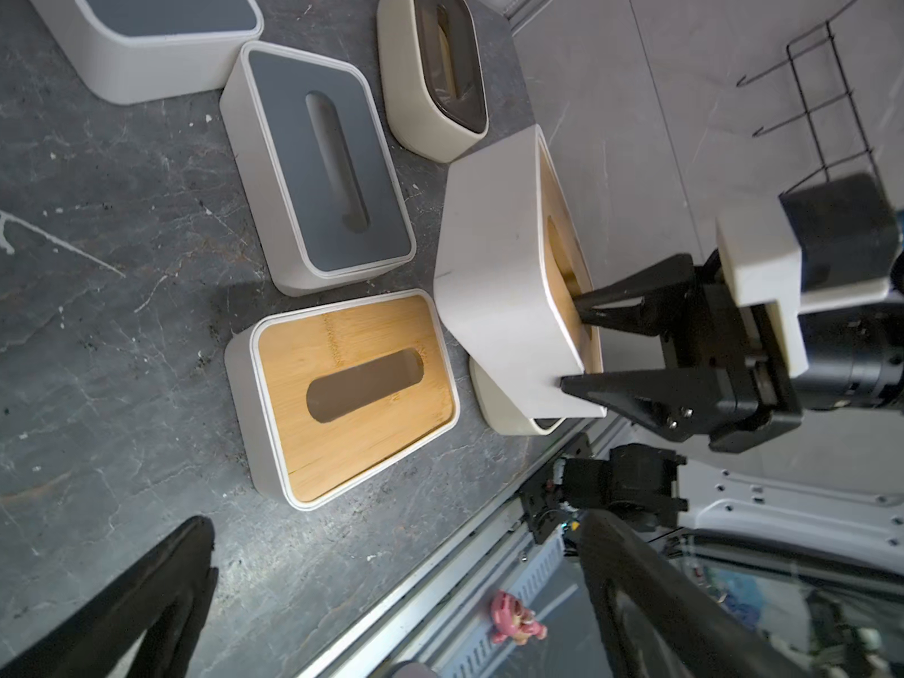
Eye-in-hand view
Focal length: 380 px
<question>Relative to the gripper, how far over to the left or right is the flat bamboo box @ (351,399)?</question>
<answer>0.034 m to the left.</answer>
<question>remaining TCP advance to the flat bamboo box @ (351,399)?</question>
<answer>0.166 m.</answer>
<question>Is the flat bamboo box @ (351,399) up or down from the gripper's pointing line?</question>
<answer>Down.</answer>
